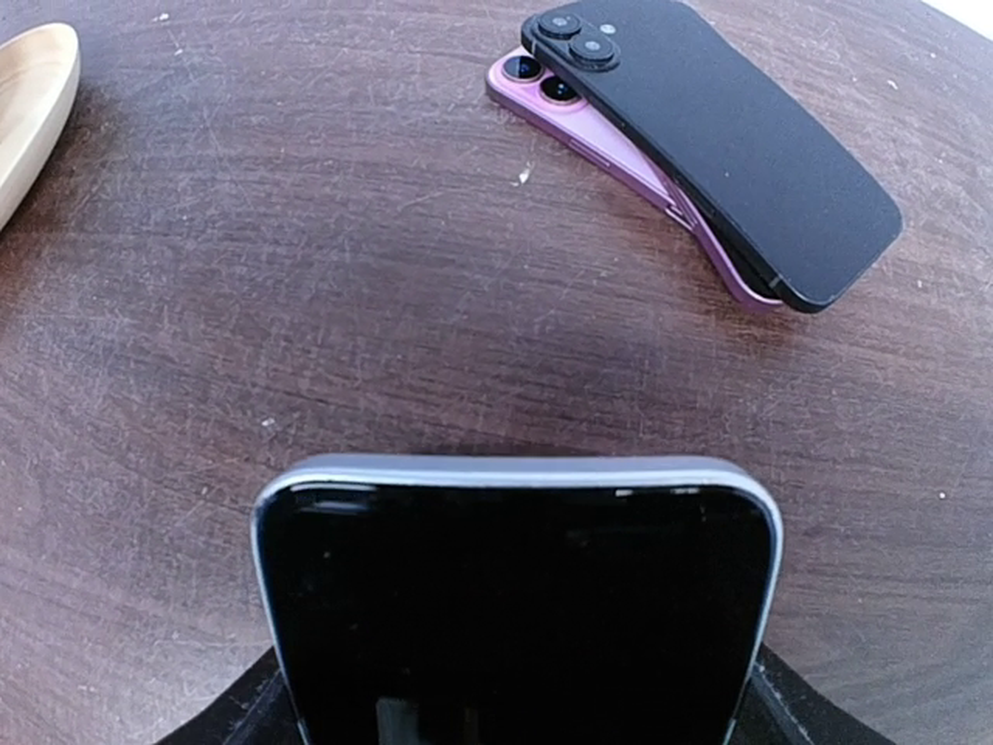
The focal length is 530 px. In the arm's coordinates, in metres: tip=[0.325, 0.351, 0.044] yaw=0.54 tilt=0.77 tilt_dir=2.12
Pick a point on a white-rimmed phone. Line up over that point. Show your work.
White-rimmed phone: pixel (494, 601)
Where the gripper would land: (512, 651)
Gap right in the image ≈ -0.002 m
Gap up in the image ≈ 0.013 m
Image right, in the arm's axes = (cos(yaw), sin(yaw)) = (cos(0.54), sin(0.54)) = (0.858, 0.514)
Image up, in the arm's axes = (-sin(yaw), cos(yaw)) = (-0.514, 0.858)
Move = gap right * image right + gap up * image up = -0.002 * (0.858, 0.514) + 0.013 * (-0.514, 0.858) = (-0.008, 0.010) m
Target = tip + move = (0.325, 0.351) + (-0.008, 0.010) = (0.317, 0.361) m
Distance to move = sqrt((-0.008)^2 + 0.010^2) = 0.013 m
Lined up before moving (within 0.02 m)? 0.013 < 0.02, so yes
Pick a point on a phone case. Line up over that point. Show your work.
Phone case: pixel (577, 124)
Where the gripper would land: (512, 651)
Gap right in the image ≈ 0.026 m
Gap up in the image ≈ 0.155 m
Image right, in the arm's axes = (cos(yaw), sin(yaw)) = (cos(0.54), sin(0.54)) = (0.858, 0.514)
Image up, in the arm's axes = (-sin(yaw), cos(yaw)) = (-0.514, 0.858)
Move = gap right * image right + gap up * image up = 0.026 * (0.858, 0.514) + 0.155 * (-0.514, 0.858) = (-0.057, 0.146) m
Target = tip + move = (0.325, 0.351) + (-0.057, 0.146) = (0.268, 0.497) m
Distance to move = sqrt((-0.057)^2 + 0.146^2) = 0.157 m
Lined up before moving (within 0.02 m)? 0.157 >= 0.02, so no
